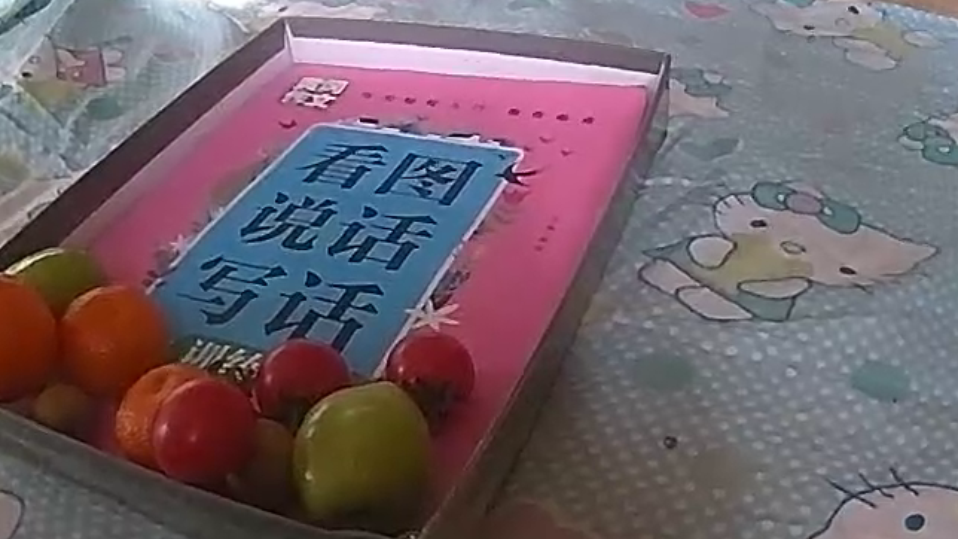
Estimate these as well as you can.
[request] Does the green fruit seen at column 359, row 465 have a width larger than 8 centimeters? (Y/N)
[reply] N
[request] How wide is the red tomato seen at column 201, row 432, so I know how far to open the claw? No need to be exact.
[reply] about 3 centimeters
